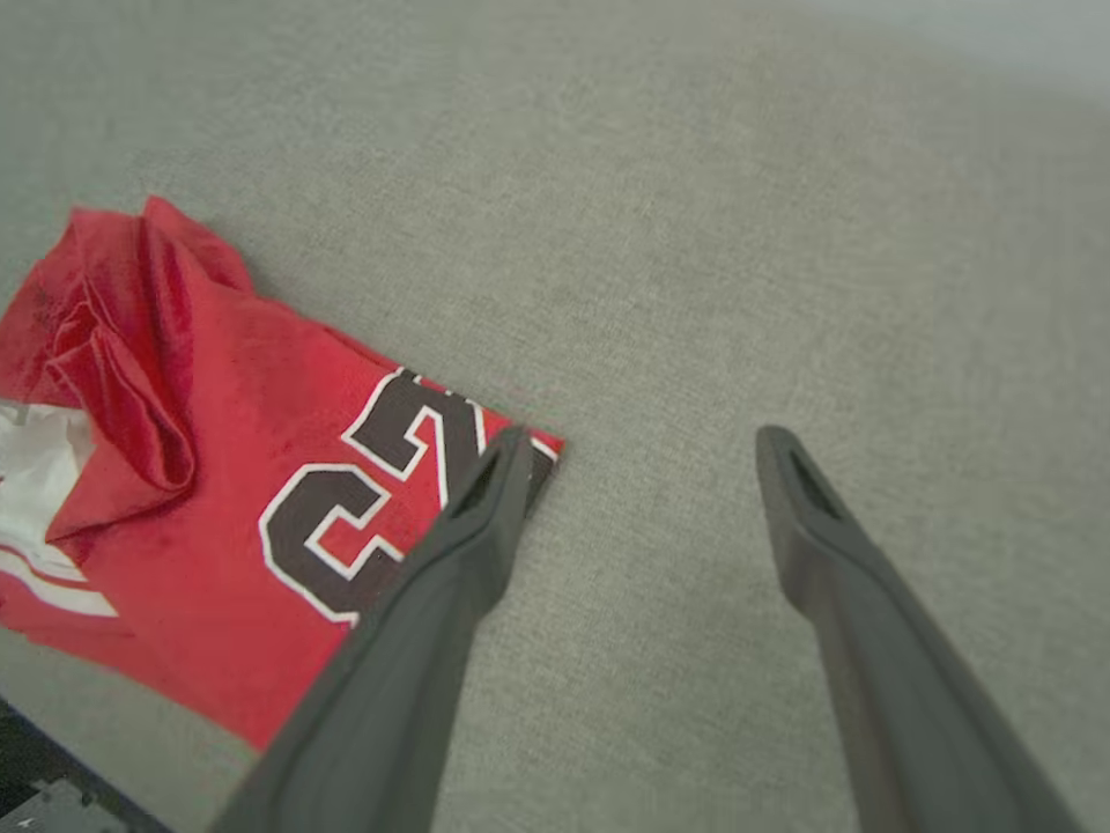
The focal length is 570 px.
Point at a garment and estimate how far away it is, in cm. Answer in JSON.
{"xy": [228, 461], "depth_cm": 21.1}
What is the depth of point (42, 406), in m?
0.22
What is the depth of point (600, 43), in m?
0.30
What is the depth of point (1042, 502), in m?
0.23
